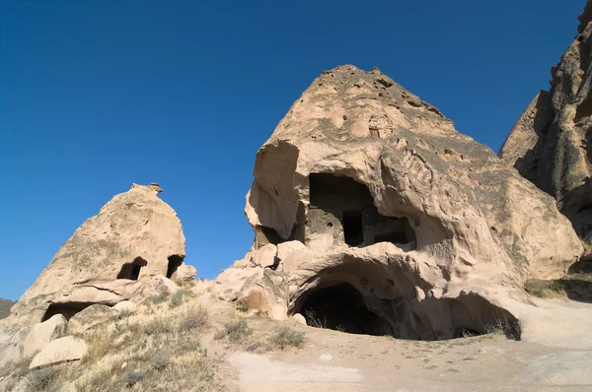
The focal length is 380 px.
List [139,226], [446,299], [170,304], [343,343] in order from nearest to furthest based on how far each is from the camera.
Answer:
1. [343,343]
2. [446,299]
3. [170,304]
4. [139,226]

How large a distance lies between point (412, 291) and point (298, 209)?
456 centimetres

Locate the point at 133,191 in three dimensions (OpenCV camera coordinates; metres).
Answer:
(-6.64, -0.18, 15.37)

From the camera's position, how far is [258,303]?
867 cm

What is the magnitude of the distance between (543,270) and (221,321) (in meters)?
7.86

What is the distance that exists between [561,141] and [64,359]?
19595 millimetres

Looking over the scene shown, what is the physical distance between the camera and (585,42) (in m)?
20.1

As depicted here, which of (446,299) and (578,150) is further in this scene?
(578,150)

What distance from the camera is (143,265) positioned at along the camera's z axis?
46.7 ft

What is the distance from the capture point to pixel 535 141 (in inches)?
832

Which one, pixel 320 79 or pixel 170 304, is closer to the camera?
pixel 170 304

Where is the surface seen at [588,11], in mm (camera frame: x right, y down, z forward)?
(17165, -10854, 22047)

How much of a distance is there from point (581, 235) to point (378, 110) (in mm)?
8659

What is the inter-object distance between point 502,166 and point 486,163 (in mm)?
453

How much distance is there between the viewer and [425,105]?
14.5 m

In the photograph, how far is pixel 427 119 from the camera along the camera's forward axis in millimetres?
13492

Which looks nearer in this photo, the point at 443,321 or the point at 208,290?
the point at 443,321

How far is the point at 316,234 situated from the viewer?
1172 centimetres

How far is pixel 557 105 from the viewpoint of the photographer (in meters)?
20.0

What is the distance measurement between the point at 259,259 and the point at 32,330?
645cm

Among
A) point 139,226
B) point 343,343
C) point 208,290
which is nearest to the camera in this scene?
point 343,343

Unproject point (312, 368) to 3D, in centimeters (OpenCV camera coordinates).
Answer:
(23, 242, 525)

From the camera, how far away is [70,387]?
523 cm
